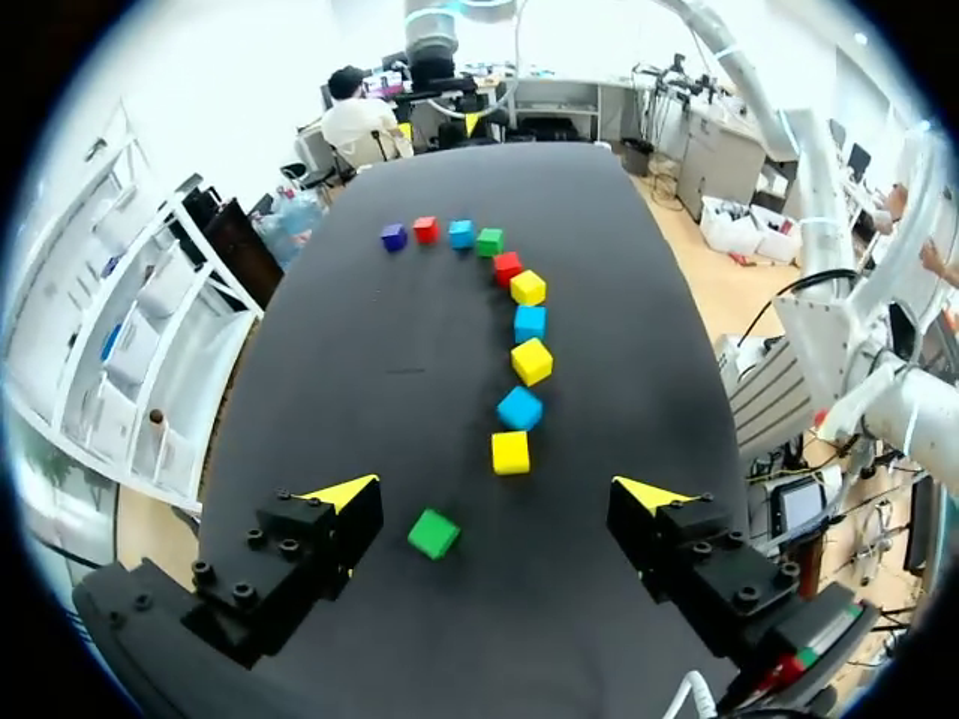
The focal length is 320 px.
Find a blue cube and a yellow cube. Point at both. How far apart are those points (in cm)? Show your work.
Blue cube: pixel (520, 411), depth ~ 28.1 cm
Yellow cube: pixel (511, 448), depth ~ 26.6 cm
Offset in the image plane ~ 3.2 cm
Depth offset = 28.1 - 26.6 = 1.5 cm
Distance = sqrt(offset in the image plane**2 + depth offset**2) = sqrt(3.2**2 + 1.5**2) = 3.5 cm
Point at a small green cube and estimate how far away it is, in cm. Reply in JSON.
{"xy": [435, 532], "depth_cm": 23.7}
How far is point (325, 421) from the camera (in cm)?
33.1
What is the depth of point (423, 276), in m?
0.433
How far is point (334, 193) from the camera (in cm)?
211.3
